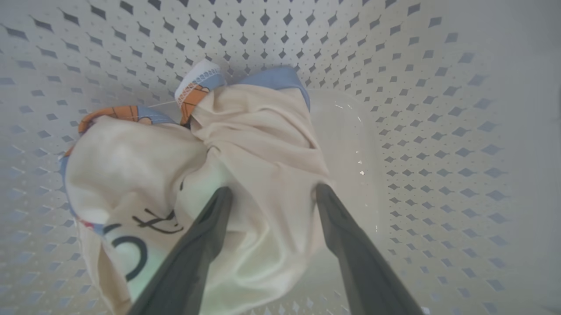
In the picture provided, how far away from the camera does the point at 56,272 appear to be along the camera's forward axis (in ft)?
0.40

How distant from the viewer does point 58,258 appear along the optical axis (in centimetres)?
12.4

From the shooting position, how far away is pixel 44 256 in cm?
11.7

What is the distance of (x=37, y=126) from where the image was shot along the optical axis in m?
0.10

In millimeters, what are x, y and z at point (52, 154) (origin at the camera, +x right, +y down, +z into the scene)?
(-130, 0, 118)

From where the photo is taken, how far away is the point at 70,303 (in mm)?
126

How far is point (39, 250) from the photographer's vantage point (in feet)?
0.38

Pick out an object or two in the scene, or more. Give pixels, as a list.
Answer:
- clothes (245, 145)
- perforated basket (438, 131)

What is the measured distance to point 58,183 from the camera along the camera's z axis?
126mm

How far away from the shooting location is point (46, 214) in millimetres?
120
